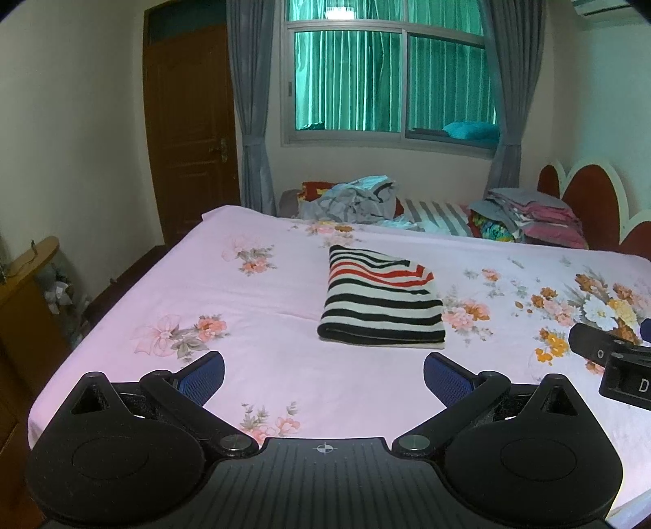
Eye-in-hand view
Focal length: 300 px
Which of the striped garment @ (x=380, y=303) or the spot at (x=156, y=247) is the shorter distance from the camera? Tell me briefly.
Looks like the striped garment @ (x=380, y=303).
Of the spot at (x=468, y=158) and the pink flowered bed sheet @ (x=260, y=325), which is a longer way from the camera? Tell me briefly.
The spot at (x=468, y=158), by depth.
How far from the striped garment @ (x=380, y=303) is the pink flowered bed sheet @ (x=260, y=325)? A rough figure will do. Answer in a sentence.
The distance is about 0.2 meters.
